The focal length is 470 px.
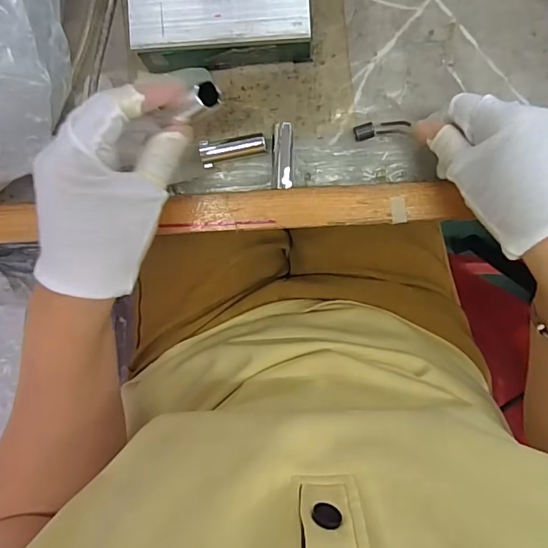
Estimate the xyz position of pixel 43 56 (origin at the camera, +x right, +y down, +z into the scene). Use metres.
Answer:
(-0.153, -0.145, 0.291)

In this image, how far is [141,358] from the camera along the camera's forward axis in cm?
45.3

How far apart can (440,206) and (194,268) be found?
0.22m

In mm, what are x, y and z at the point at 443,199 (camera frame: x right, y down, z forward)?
(122, -55, 331)

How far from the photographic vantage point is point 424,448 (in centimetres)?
24.1

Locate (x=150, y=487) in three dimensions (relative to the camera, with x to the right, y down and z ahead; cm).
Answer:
(-6.1, 10.2, 24.3)

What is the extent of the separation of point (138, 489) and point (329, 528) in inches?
3.82

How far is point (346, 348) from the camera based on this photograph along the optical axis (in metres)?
0.36

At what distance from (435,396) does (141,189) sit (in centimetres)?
22.8

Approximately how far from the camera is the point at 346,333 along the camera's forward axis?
0.39 m

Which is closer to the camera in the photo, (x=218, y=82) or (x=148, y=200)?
(x=148, y=200)

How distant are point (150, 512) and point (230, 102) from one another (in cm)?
26.7

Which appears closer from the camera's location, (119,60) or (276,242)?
(119,60)

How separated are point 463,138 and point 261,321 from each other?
0.723 ft

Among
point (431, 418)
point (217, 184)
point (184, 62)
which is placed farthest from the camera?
point (217, 184)

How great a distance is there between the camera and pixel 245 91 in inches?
13.48

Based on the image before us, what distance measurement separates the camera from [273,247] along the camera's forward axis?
46.8cm

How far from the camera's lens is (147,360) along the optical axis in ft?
1.45

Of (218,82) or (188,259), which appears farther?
(188,259)

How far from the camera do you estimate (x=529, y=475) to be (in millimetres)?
222

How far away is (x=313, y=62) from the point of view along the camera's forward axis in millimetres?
338

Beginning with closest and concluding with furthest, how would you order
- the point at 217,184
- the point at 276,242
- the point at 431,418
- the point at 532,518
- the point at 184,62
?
the point at 532,518 → the point at 431,418 → the point at 184,62 → the point at 217,184 → the point at 276,242
